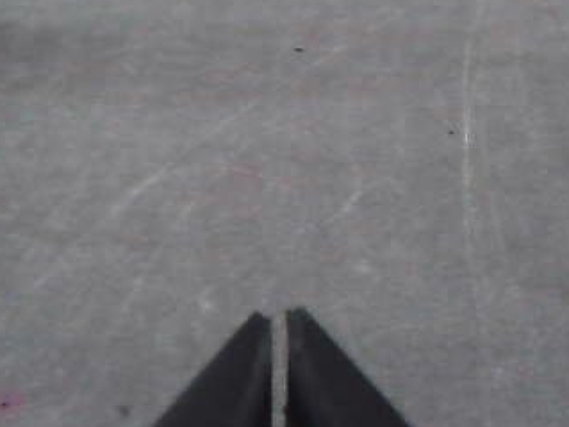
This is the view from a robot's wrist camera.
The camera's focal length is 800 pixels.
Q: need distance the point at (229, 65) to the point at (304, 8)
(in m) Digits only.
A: 0.089
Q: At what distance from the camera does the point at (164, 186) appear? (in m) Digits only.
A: 0.344
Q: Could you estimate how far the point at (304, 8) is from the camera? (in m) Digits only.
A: 0.494
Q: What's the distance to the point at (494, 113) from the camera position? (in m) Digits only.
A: 0.396
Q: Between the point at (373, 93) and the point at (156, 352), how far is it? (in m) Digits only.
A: 0.197
